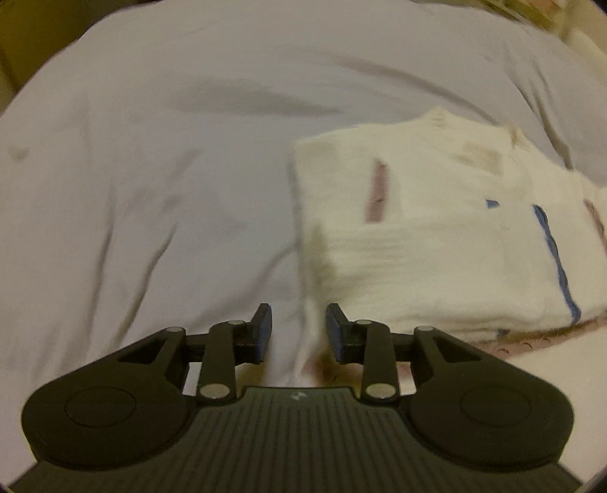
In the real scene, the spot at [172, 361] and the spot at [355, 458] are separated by 2 in, point to point.
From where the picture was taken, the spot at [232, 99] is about 10 in away.
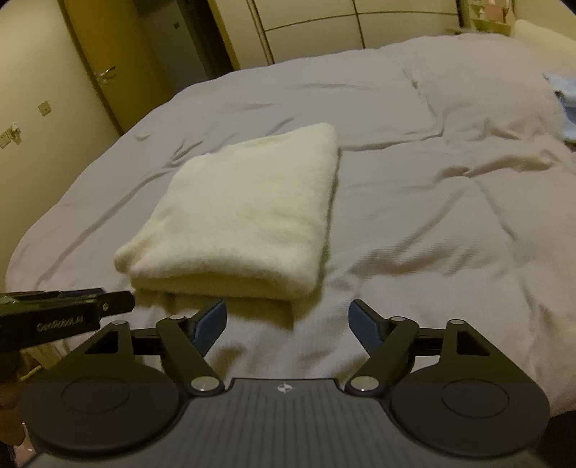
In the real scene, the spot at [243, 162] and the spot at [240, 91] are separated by 26 in, point to point.
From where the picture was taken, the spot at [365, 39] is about 66 in away.
